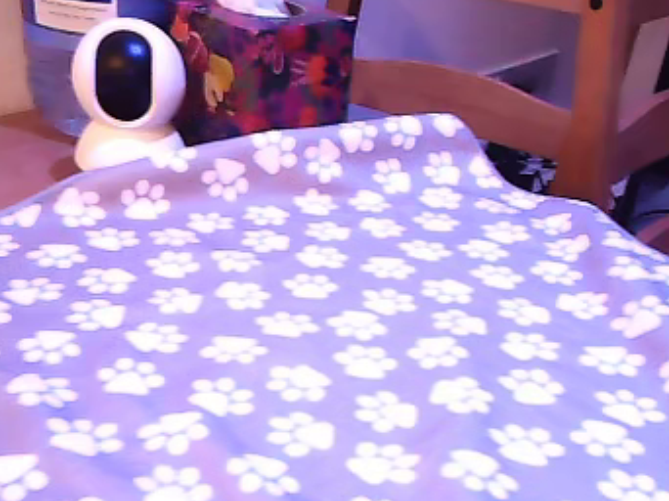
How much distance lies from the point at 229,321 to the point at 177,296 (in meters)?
0.041

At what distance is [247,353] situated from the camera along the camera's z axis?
0.471 meters

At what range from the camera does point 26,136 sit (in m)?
0.745

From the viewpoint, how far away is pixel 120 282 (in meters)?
0.527

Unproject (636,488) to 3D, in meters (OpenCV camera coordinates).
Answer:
(0.137, 0.108, 0.398)

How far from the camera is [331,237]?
0.613m

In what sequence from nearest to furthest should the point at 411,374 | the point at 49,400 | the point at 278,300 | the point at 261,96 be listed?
the point at 49,400, the point at 411,374, the point at 278,300, the point at 261,96

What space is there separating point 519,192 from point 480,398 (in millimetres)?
306

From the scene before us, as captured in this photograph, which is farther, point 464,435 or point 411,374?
point 411,374

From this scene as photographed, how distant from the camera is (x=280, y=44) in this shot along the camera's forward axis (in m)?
0.651

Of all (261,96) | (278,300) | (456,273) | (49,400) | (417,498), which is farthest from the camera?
(261,96)

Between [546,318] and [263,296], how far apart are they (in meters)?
0.171

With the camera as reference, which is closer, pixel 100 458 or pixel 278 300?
pixel 100 458

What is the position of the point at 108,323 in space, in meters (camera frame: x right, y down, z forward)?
(-0.126, 0.040, 0.484)

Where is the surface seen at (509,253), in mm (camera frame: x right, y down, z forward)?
(120, 3, 616)

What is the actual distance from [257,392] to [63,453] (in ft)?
0.332

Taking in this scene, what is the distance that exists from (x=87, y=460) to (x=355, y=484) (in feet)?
0.390

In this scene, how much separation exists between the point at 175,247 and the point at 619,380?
0.285 m

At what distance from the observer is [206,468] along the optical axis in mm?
380

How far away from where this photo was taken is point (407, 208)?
2.200ft

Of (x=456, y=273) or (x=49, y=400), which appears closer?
(x=49, y=400)

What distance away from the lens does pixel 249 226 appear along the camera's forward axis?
0.620 metres

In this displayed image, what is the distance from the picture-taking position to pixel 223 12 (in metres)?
0.666
